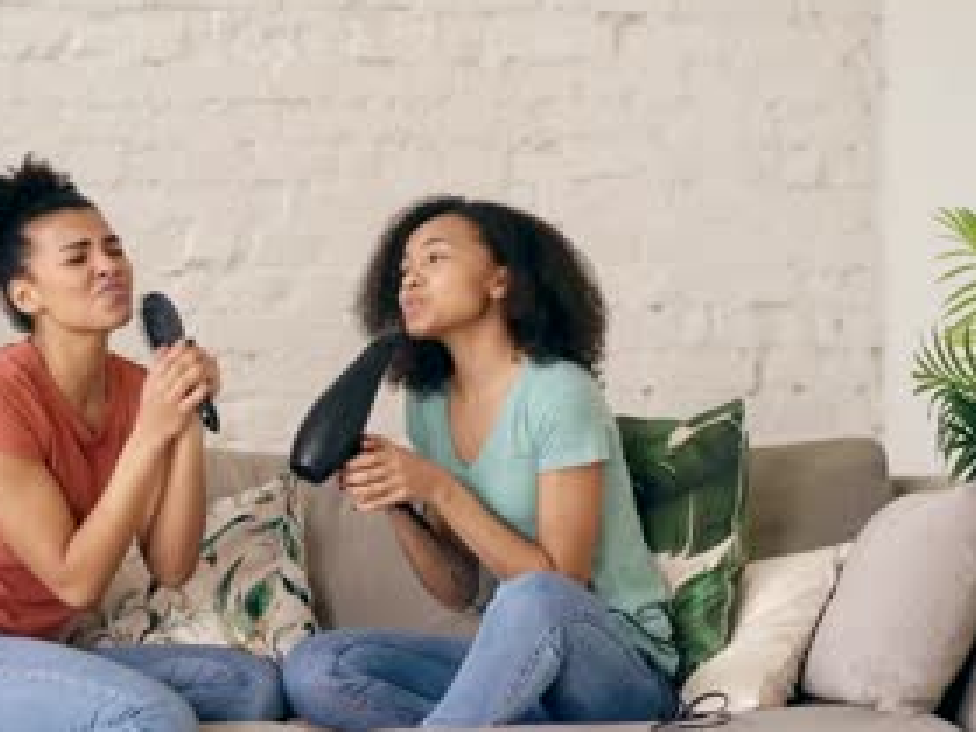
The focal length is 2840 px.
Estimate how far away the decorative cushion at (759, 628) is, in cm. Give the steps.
Edge pixels: (684, 702), (850, 544)
Actual size: about 32.8 cm
Apparent size = sqrt((850 - 684)^2 + (702 - 544)^2) = 229 px
Depth = focal length * actual size / apparent size = 2840 * 32.8 / 229 = 406.8 cm
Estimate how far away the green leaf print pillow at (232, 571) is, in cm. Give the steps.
Edge pixels: (79, 630), (319, 630)
Actual size: about 35.8 cm
Apparent size = 319 - 79 = 240 px
Depth = focal length * actual size / apparent size = 2840 * 35.8 / 240 = 423.6 cm
